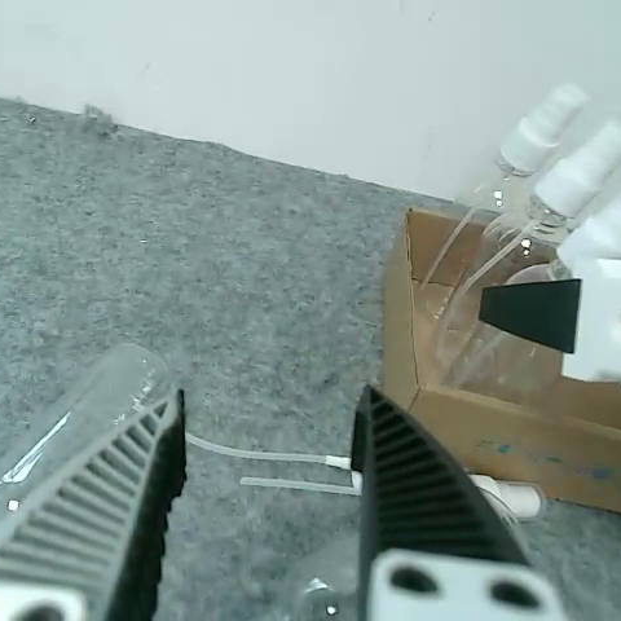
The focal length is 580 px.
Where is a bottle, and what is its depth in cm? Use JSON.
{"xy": [532, 141], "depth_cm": 28.9}
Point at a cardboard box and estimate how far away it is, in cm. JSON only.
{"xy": [593, 446], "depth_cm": 25.4}
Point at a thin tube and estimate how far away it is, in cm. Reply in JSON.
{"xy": [282, 484], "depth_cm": 27.4}
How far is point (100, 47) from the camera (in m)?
0.47
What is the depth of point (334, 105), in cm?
46.4
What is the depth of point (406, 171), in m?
0.49
